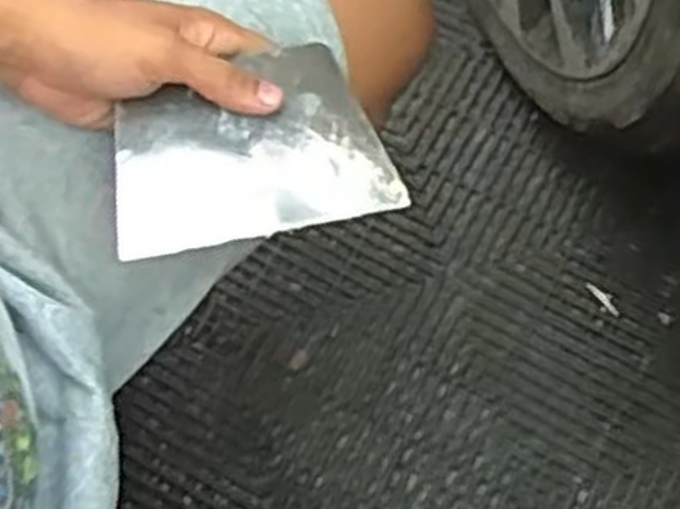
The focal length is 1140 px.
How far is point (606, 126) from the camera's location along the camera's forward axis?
82.7 centimetres

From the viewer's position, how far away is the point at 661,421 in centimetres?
96.2

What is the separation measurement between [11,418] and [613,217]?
639 mm

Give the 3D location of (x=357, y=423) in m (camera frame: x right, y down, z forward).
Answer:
(0.014, 0.141, 0.967)

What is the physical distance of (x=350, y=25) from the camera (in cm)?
67.1

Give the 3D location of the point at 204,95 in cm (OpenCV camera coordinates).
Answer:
(-6.8, -8.0, 57.1)

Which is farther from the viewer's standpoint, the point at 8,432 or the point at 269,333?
the point at 269,333

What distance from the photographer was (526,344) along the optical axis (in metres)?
0.993

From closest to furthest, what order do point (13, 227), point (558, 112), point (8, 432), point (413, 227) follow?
1. point (8, 432)
2. point (13, 227)
3. point (558, 112)
4. point (413, 227)

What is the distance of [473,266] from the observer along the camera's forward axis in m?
1.018

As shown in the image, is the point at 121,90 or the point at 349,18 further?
the point at 349,18

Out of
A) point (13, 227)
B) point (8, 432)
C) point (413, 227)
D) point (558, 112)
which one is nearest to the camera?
point (8, 432)

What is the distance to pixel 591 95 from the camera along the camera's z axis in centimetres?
85.3

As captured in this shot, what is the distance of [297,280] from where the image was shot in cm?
100.6

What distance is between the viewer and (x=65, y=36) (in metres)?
0.549

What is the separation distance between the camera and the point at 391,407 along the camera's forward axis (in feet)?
3.187

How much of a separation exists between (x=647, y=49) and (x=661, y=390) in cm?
35.5

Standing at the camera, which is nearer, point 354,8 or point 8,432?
point 8,432

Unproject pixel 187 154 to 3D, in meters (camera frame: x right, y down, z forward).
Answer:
(-0.076, -0.050, 0.569)

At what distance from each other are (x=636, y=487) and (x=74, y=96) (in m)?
0.593

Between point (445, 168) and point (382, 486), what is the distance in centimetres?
29.4

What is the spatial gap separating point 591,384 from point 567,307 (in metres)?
0.070

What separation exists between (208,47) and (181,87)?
0.079 feet
